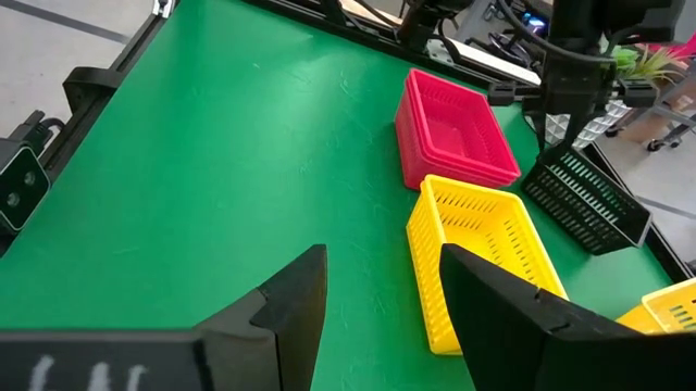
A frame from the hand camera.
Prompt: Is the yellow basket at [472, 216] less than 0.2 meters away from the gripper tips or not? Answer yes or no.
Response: No

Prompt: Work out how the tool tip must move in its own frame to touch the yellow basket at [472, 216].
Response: 0.111 meters to the right, 0.086 meters down, 0.228 meters forward

